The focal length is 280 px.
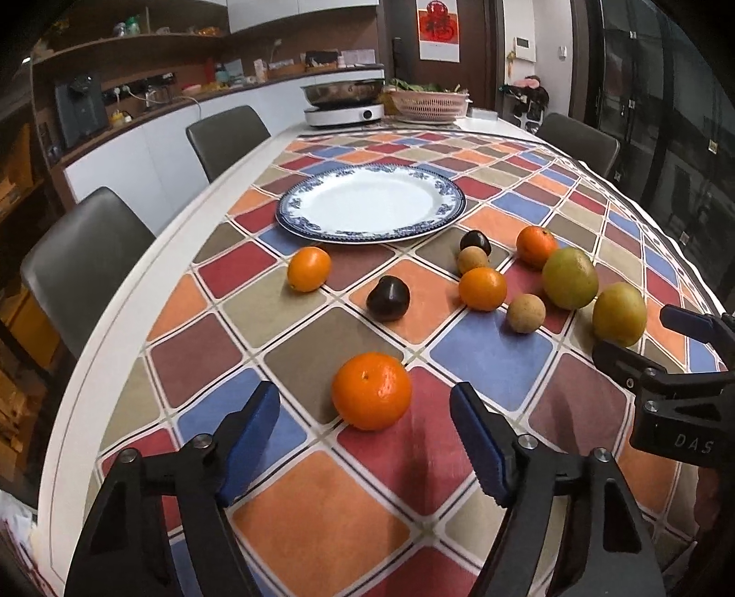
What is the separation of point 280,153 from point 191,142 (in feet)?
1.159

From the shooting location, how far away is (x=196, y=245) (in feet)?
0.964

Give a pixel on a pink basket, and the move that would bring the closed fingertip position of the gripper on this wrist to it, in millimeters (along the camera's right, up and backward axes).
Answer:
[429, 103], offset (176, 600, -467)

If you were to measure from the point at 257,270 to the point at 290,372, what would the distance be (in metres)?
0.119

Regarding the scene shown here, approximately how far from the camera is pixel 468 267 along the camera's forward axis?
203mm

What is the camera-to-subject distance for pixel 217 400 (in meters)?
0.158

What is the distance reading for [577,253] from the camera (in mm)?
162

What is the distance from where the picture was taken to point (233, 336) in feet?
0.634

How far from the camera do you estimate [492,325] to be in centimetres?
18.3

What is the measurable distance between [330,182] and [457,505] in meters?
0.378

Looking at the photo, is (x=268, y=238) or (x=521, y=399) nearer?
(x=521, y=399)

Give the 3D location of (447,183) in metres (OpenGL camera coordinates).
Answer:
(0.104, 0.163, -0.321)

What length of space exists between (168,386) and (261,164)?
0.496 metres

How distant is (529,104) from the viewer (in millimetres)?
1359

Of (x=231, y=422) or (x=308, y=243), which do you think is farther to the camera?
(x=308, y=243)

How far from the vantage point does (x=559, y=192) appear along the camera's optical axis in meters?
0.346

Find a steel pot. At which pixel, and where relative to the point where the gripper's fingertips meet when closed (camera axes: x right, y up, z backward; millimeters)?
(344, 99), offset (-57, 635, -501)

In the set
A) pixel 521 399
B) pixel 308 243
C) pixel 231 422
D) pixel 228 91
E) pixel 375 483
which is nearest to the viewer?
pixel 231 422

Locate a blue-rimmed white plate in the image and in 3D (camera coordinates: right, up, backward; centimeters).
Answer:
(293, 216), at (-7.6, 10.3, -28.5)

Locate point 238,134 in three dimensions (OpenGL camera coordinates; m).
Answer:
(-0.426, 0.600, -0.745)
